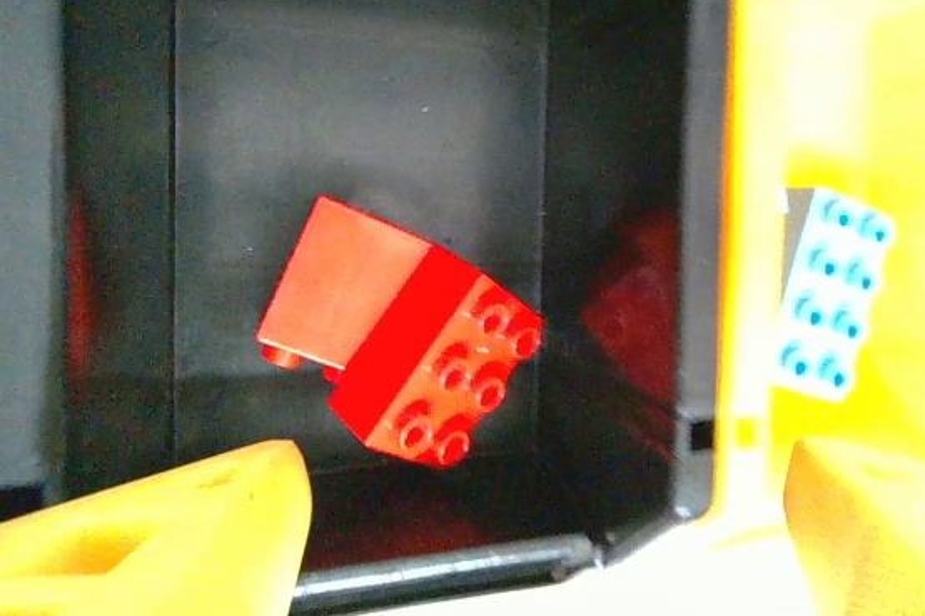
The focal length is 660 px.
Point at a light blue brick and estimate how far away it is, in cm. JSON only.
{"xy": [834, 297], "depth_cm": 20.7}
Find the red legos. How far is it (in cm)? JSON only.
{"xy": [409, 358], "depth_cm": 15.4}
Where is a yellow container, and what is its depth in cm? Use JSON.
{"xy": [902, 82], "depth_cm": 21.7}
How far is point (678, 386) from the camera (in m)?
0.127
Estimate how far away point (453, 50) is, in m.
0.183
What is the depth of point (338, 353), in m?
0.162
